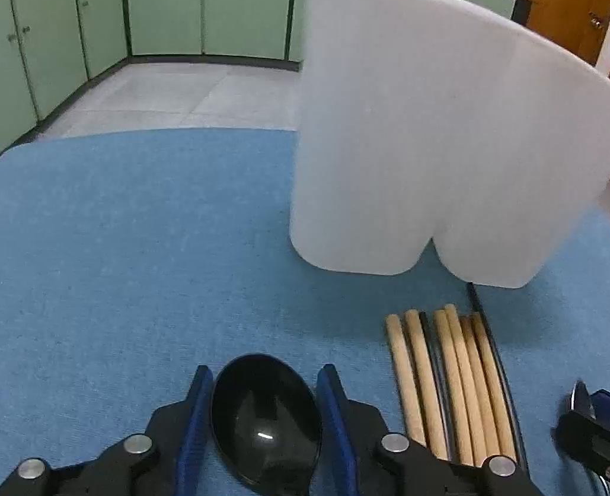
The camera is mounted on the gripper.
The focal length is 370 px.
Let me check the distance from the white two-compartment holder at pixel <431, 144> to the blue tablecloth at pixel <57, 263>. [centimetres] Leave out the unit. 16.9
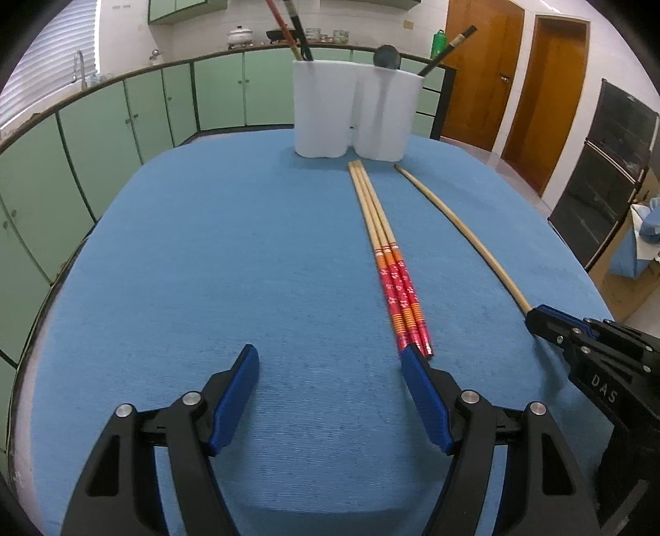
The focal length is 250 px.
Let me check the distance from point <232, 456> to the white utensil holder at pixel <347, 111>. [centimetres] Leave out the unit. 31.4
